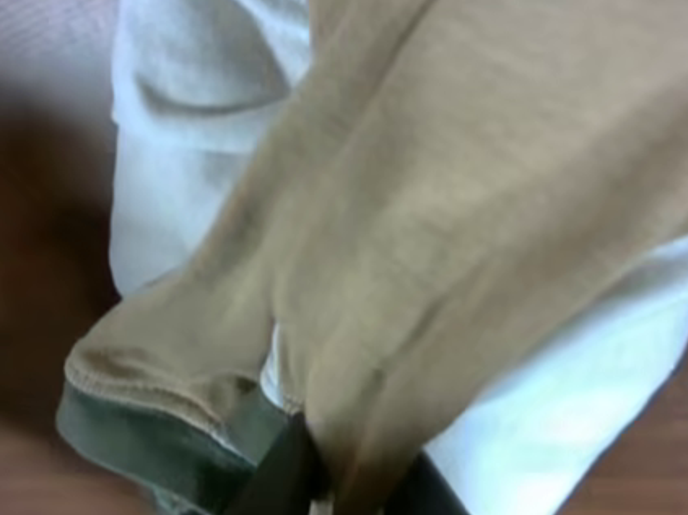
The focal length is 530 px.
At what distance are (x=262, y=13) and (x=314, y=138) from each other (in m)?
0.027

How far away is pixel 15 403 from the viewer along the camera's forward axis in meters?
0.205

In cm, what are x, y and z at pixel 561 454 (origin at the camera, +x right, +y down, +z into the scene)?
(5.4, 4.9, 13.0)

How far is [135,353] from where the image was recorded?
0.438 feet

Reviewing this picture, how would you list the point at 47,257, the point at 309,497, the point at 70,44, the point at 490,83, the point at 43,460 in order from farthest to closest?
the point at 43,460
the point at 47,257
the point at 70,44
the point at 490,83
the point at 309,497

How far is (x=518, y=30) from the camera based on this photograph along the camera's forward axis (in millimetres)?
95

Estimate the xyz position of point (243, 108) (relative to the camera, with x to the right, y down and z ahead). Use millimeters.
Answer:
(-22, -33, 116)

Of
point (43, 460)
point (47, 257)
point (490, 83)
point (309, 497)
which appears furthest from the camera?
point (43, 460)

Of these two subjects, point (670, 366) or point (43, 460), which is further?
point (43, 460)

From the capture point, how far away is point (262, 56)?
11.1 cm

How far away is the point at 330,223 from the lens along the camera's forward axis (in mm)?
116

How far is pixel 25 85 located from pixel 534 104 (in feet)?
0.410

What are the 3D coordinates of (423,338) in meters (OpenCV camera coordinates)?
(0.016, 0.017, 0.108)

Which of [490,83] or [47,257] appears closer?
[490,83]

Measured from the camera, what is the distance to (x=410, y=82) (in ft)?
0.339

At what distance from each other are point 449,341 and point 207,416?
0.067 meters

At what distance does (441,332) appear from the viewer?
0.108m

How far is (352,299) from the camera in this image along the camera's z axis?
0.375 ft

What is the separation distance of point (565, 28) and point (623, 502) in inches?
4.86

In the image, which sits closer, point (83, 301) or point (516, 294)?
point (516, 294)

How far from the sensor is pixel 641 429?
12.9 cm

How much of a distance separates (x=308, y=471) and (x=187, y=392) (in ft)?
0.227
